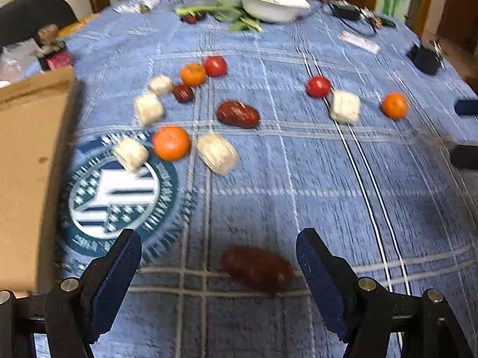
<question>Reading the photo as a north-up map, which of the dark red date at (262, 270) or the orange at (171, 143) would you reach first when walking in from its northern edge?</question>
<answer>The orange</answer>
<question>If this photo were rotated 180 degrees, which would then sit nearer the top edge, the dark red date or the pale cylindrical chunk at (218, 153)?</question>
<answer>The dark red date</answer>
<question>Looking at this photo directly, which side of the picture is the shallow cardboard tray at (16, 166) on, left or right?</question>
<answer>Left</answer>
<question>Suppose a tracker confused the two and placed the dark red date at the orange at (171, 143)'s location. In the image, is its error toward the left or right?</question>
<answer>Left</answer>
